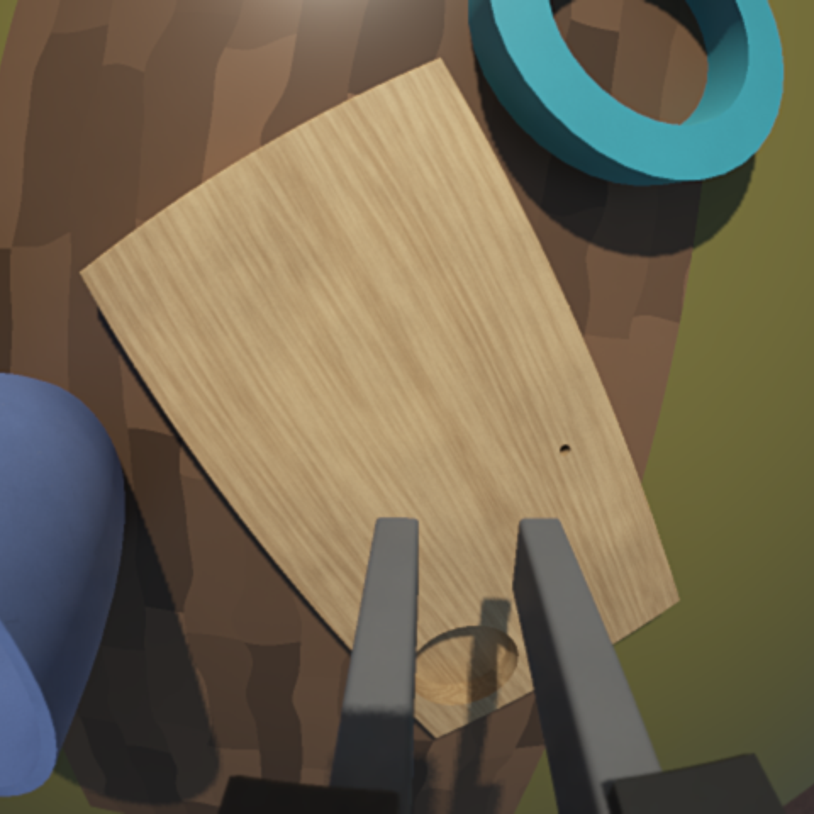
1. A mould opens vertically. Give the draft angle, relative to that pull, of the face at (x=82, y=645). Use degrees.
2
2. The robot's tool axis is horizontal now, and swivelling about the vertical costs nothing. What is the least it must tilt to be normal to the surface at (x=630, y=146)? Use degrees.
90
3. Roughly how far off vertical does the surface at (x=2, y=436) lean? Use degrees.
5
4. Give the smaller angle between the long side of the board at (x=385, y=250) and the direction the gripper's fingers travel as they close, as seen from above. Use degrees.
61
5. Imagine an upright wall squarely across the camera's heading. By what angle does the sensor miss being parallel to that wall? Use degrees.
72
